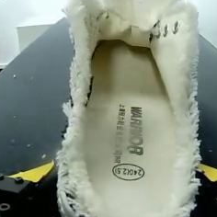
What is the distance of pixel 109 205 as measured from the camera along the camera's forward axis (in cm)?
8.4

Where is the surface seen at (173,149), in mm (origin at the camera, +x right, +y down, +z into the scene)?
(40, 26, 115)

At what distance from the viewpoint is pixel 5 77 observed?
236mm

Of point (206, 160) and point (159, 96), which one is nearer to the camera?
point (206, 160)

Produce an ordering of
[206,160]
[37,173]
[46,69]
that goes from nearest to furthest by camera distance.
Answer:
[37,173], [206,160], [46,69]

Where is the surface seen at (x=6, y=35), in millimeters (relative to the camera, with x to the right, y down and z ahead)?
(-998, -678, 1570)

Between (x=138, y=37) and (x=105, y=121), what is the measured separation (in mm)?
101

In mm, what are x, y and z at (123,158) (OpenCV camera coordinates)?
(9, 30, 111)

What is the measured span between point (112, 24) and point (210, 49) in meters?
0.275

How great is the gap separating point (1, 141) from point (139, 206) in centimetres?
12.4

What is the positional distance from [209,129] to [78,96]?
0.428 feet

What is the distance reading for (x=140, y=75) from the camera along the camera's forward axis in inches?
6.79

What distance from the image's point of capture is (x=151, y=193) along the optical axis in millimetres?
89

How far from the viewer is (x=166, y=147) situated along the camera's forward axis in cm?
11.7

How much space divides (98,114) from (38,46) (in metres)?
0.257

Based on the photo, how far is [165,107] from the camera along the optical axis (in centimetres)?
14.7

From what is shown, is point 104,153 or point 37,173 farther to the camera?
point 104,153

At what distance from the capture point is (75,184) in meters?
0.073

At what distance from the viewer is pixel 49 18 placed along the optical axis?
125.7 centimetres

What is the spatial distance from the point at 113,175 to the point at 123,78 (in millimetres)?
94

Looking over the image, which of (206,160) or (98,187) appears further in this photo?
(206,160)

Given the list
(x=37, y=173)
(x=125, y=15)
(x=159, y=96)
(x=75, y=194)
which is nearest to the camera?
(x=75, y=194)

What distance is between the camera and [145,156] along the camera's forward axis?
0.112m
